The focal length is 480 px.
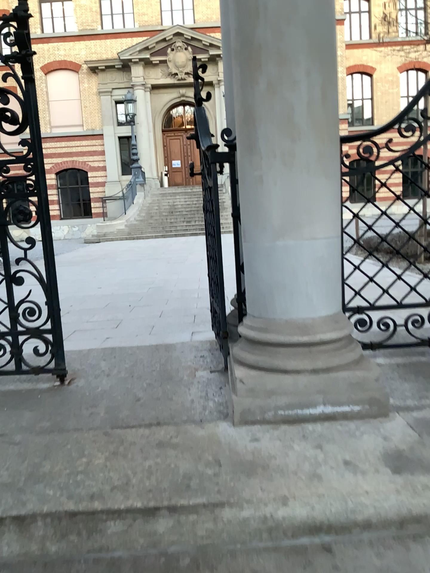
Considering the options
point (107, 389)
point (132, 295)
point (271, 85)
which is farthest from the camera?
point (132, 295)

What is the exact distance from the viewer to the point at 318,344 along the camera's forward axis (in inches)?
69.6

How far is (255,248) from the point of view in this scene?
1.80 meters

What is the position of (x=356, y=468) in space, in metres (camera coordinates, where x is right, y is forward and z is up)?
(0.42, 1.40, -0.55)

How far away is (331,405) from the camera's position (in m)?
1.71

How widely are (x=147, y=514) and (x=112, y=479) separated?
20 cm

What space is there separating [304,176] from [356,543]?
1.17 m

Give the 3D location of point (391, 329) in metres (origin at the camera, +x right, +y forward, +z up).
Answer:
(0.89, 2.39, -0.24)

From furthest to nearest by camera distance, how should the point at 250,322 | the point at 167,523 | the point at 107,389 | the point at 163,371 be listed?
the point at 163,371 > the point at 107,389 > the point at 250,322 > the point at 167,523

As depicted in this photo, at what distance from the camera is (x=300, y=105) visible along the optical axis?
1680mm

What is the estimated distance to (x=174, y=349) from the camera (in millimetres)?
2902

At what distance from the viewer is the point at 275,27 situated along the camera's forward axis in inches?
65.7

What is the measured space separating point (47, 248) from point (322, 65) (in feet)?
4.72

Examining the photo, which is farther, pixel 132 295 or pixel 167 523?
pixel 132 295

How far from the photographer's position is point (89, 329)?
142 inches

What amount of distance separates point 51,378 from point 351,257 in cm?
158

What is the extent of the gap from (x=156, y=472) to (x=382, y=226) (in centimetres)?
155

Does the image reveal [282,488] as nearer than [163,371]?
Yes

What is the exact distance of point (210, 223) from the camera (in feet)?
7.50

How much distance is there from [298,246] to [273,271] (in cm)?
13

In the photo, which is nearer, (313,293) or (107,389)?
(313,293)

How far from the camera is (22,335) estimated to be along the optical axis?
7.70ft

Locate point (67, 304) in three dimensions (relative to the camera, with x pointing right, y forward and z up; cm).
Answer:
(-137, 444, -23)
